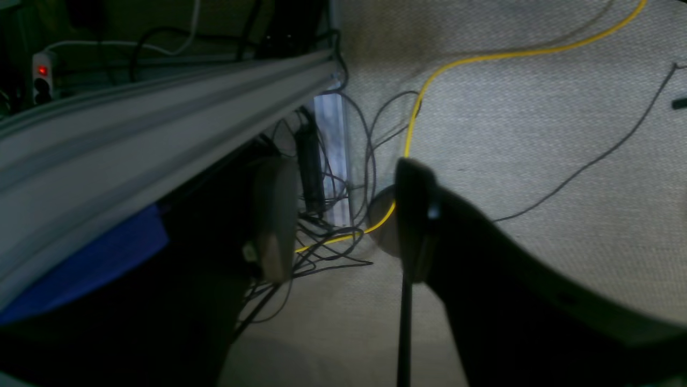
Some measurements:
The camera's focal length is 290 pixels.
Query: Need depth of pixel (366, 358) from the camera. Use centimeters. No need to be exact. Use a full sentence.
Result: The z-distance from the camera to pixel (366, 358) is 103 centimeters.
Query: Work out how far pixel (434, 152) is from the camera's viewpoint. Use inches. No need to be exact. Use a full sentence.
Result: From the lens, pixel (434, 152) is about 26 inches away.
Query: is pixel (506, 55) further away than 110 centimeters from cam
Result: No.
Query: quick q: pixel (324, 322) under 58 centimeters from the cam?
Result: No.
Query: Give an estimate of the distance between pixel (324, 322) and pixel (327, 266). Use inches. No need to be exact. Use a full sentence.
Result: Measured point to point, pixel (324, 322) and pixel (327, 266) are 10 inches apart.
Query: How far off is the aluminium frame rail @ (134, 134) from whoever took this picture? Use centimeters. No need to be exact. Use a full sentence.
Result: Measured from the camera, the aluminium frame rail @ (134, 134) is 17 centimeters away.
